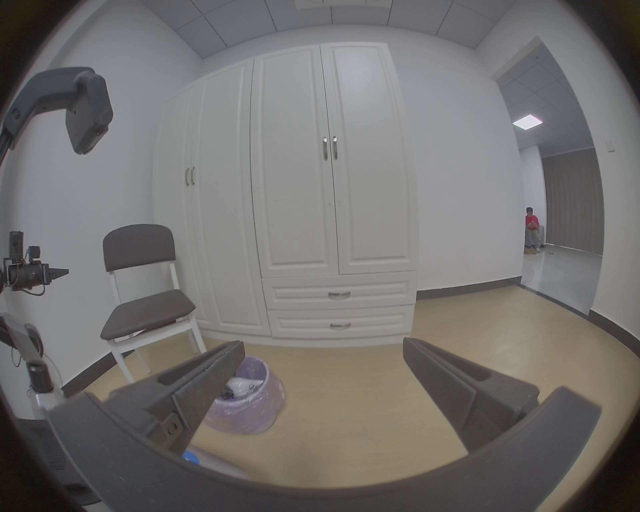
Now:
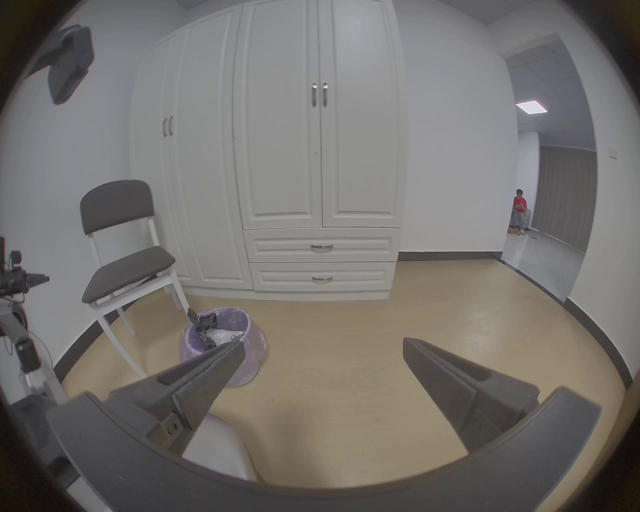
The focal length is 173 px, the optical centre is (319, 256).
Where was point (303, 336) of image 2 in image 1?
[322, 384]
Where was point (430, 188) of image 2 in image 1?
[441, 224]
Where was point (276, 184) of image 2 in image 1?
[293, 235]
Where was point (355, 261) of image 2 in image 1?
[373, 306]
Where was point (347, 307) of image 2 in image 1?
[367, 353]
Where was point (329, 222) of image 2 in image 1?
[345, 269]
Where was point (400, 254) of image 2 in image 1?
[418, 293]
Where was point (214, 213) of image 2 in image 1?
[233, 261]
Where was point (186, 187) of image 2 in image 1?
[207, 235]
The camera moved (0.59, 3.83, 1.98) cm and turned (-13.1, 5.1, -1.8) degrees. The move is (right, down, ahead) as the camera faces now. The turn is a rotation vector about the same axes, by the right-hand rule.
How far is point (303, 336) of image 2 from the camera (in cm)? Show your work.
In image 1: (322, 384)
Lens distortion: too large to triangulate
Estimated depth ≈ 76.5 cm
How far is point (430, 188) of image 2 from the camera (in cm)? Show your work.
In image 1: (441, 224)
Lens distortion: too large to triangulate
Estimated depth ≈ 122.9 cm
